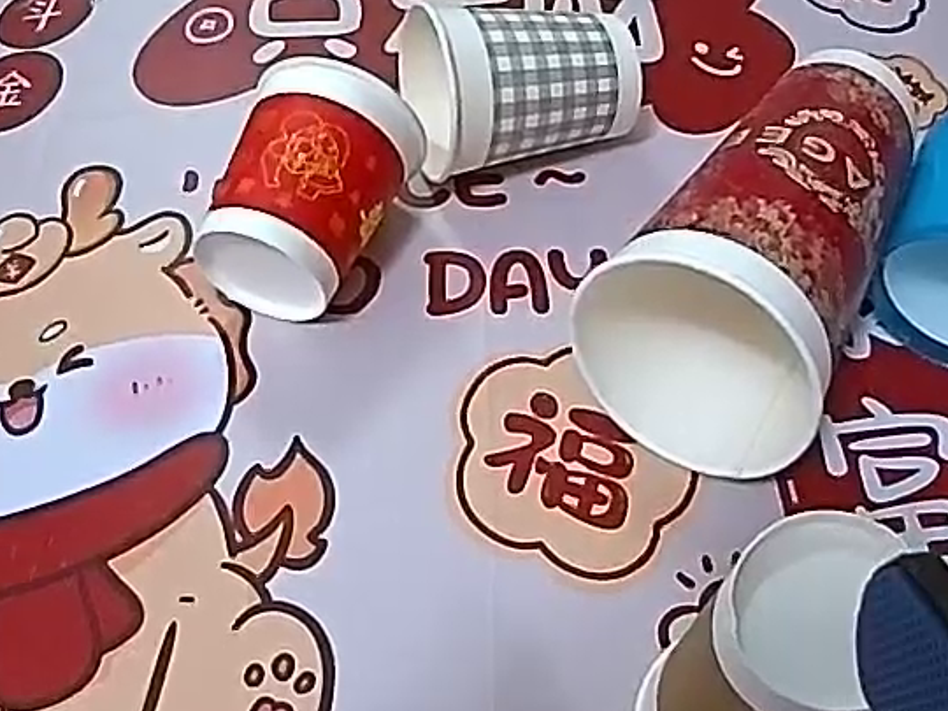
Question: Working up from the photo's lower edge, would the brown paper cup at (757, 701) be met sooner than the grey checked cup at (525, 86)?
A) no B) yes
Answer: B

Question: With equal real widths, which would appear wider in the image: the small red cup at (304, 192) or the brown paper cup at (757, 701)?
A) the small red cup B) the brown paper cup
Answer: B

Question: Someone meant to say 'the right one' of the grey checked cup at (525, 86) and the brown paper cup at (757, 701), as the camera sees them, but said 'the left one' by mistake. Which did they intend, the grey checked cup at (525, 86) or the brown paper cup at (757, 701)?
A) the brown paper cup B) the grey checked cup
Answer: A

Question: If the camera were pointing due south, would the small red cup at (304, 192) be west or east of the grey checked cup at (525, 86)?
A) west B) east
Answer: B

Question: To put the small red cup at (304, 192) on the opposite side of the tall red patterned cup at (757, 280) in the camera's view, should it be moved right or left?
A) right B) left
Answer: A

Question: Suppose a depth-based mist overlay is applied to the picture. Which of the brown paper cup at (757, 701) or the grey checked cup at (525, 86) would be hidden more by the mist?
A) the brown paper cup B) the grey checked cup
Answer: B

